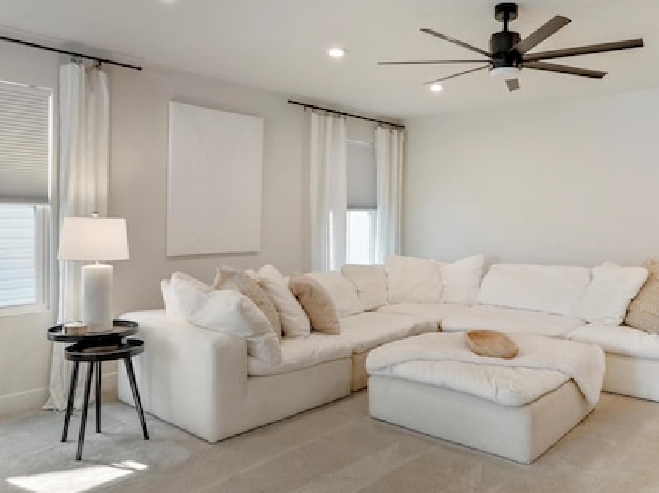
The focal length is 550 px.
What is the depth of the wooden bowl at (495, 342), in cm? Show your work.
Edge pixels: (465, 340), (518, 347)
True size ≈ 32.4 cm
Size in pixels = √((518 - 465)² + (347 - 340)²) = 53 px
Distance = focal length × true size / size in pixels = 550 × 32.4 / 53 = 336.2 cm
